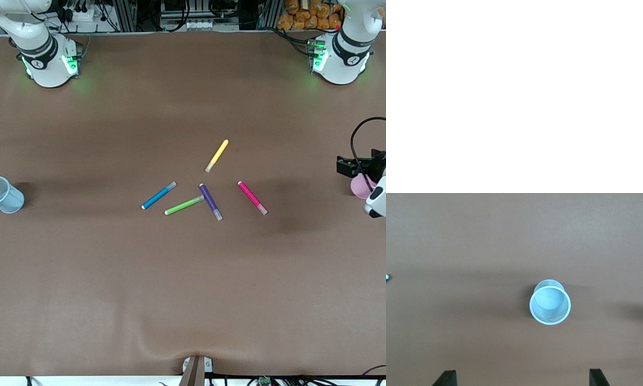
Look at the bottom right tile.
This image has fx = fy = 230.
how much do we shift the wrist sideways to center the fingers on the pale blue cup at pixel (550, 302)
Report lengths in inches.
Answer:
right by 1.8 in
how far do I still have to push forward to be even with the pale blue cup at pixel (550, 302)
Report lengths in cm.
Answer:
42.4 cm
